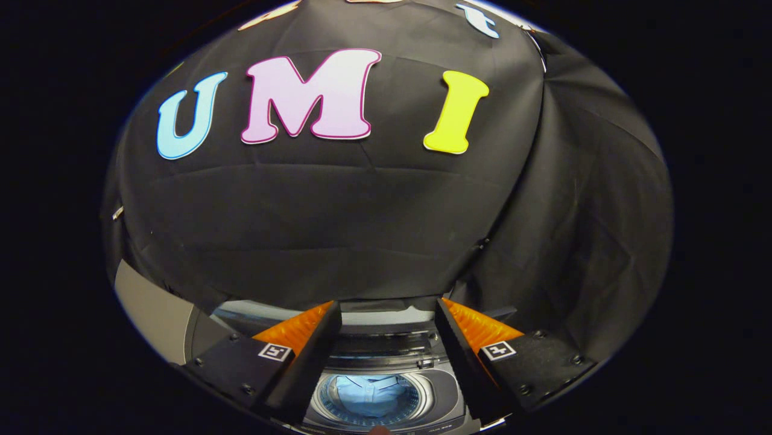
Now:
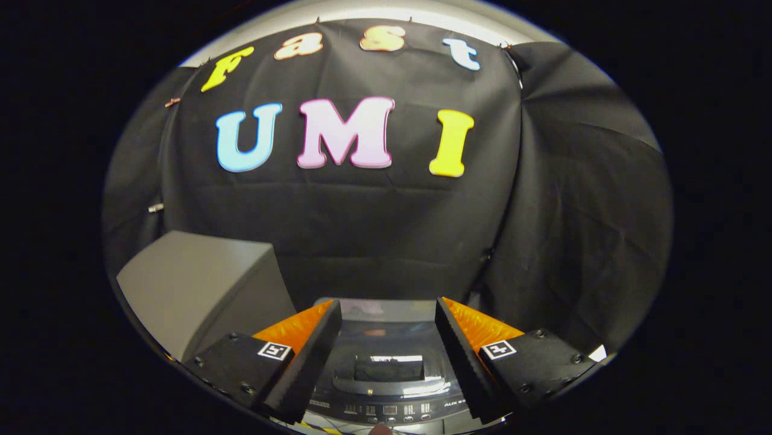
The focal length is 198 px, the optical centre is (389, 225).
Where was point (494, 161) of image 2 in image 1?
[505, 140]
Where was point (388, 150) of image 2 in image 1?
[367, 116]
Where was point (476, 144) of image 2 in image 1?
[486, 119]
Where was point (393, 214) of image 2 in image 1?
[369, 201]
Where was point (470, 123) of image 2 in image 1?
[484, 91]
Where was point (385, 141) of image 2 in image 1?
[363, 105]
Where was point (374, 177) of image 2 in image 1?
[346, 154]
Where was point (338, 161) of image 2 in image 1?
[293, 131]
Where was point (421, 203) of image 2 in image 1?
[408, 188]
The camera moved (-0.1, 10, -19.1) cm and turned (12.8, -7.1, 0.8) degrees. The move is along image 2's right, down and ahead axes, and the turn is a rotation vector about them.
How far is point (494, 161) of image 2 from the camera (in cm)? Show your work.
Match in image 1: (505, 140)
Lens distortion: too large to triangulate
Depth ≈ 71.2 cm
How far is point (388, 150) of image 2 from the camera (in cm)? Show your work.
Match in image 1: (367, 116)
Lens distortion: too large to triangulate
Depth ≈ 67.3 cm
